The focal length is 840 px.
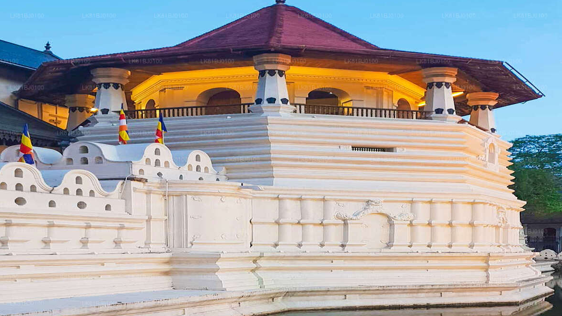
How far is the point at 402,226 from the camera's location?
23.4 meters

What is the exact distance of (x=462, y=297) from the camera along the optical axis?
2299 cm

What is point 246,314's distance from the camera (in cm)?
1942

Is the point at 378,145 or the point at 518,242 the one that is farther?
the point at 518,242

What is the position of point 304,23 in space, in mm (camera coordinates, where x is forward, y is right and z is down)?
(27158, 756, -4380)

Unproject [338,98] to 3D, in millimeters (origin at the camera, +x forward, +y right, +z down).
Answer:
(26725, 1849, -1918)

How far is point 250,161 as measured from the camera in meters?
23.3

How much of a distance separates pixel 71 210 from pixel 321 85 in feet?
34.5

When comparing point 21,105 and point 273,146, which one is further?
point 21,105

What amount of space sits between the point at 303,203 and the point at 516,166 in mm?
37405

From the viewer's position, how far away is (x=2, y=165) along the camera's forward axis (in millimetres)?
18339

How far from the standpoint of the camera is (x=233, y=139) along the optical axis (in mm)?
23620

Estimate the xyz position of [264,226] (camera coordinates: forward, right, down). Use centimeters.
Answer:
(2250, -43, 183)

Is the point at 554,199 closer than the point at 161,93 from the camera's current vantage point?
No

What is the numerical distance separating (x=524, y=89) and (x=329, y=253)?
32.5ft

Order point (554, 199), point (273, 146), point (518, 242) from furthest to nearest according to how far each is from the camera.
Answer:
point (554, 199) > point (518, 242) > point (273, 146)

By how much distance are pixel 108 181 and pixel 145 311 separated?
3.94 metres

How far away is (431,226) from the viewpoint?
23656 mm

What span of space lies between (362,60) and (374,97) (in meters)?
2.22

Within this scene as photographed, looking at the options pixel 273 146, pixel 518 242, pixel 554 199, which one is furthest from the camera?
pixel 554 199

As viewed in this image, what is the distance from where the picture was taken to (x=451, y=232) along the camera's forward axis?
23.9 metres

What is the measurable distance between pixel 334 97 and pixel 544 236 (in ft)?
106

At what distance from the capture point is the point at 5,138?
25528mm
